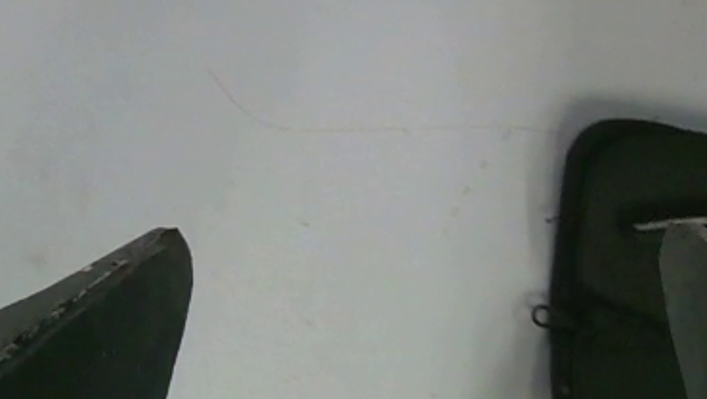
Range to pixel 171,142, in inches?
14.2 inches.
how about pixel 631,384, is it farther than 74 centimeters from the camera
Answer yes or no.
no
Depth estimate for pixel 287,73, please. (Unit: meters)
0.374 meters, roughly.
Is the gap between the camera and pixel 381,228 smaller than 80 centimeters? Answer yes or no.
yes
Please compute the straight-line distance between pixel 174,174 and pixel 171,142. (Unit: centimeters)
It's about 1.5 centimeters.
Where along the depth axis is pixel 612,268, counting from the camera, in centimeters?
Its depth is about 35.2 centimeters.
